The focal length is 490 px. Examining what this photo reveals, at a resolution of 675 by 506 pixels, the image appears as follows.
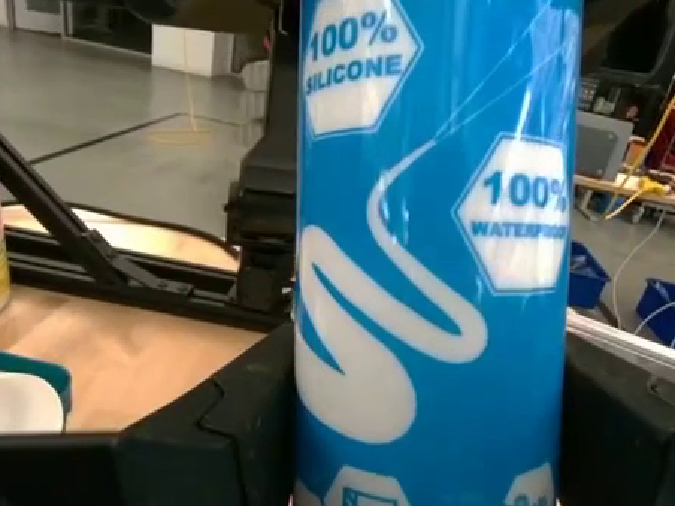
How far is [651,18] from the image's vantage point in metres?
0.141

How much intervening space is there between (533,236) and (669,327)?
280.8cm

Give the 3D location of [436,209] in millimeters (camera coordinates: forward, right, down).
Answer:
(65, 14, -6)

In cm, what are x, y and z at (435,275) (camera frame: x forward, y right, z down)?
(6.6, 1.4, 0.3)

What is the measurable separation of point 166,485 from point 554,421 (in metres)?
0.059

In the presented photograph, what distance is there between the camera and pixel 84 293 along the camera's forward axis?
474 mm

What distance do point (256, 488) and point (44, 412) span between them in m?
0.198

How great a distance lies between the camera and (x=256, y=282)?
461mm

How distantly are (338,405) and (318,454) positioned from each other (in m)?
0.010

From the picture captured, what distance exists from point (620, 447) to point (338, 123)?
0.061 metres

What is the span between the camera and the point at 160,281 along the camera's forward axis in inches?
18.66

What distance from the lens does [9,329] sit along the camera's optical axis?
1.375 feet

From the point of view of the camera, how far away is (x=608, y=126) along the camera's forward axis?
1857 millimetres

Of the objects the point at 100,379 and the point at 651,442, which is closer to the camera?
the point at 651,442

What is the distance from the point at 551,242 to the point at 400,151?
0.026 m

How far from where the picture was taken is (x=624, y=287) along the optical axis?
2598 mm

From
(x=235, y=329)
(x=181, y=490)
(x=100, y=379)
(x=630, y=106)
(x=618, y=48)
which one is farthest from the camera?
(x=630, y=106)

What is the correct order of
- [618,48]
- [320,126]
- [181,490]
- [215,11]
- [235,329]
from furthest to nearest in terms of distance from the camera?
[235,329] > [618,48] > [215,11] > [320,126] > [181,490]

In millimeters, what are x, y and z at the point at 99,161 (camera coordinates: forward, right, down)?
(2942, -1410, -542)

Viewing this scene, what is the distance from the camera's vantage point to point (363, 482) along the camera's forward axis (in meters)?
0.071

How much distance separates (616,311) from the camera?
7.925 ft

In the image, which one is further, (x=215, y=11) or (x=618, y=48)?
(x=618, y=48)

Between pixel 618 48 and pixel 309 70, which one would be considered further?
pixel 618 48
